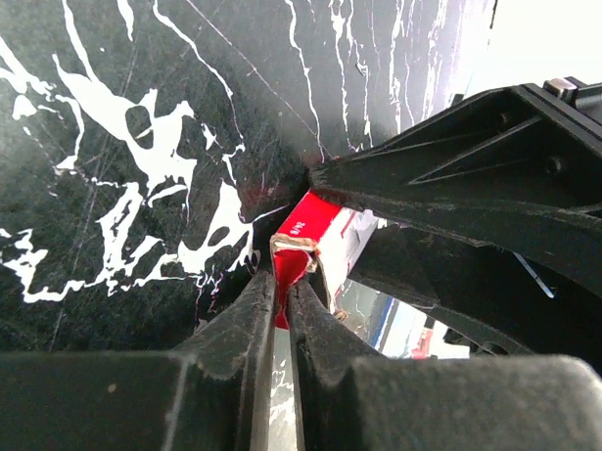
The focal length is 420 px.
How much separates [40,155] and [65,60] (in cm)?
1.6

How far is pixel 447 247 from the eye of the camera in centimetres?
17.7

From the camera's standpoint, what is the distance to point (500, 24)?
2.019 ft

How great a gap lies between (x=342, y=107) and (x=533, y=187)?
3.23 inches

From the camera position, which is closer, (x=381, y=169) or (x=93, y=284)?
(x=93, y=284)

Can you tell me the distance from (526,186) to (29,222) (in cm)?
13.4

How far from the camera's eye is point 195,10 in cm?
9.0

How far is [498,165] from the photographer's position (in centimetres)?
14.4

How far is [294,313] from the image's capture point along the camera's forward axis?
10.3 cm

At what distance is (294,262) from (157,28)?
0.076m

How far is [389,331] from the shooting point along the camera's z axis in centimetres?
46.9

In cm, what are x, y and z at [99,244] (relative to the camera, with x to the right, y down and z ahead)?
(-4.0, 0.4, 8.2)

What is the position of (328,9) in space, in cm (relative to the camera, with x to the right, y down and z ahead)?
(0.9, -7.5, 14.7)

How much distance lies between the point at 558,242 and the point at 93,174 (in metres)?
0.113

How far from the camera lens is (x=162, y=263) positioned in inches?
3.94

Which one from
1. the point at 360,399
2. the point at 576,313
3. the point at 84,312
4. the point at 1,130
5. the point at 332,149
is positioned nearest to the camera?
the point at 360,399

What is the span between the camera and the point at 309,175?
0.161 meters

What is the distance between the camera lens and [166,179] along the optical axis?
9.5 cm

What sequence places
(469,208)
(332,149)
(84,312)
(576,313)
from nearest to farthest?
1. (84,312)
2. (469,208)
3. (576,313)
4. (332,149)

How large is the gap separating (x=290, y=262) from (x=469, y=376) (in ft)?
0.332

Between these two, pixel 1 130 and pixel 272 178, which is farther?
pixel 272 178

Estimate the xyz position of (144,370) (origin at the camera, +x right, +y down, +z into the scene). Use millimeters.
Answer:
(-12, 11, 32)

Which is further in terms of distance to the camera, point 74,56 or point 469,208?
point 469,208
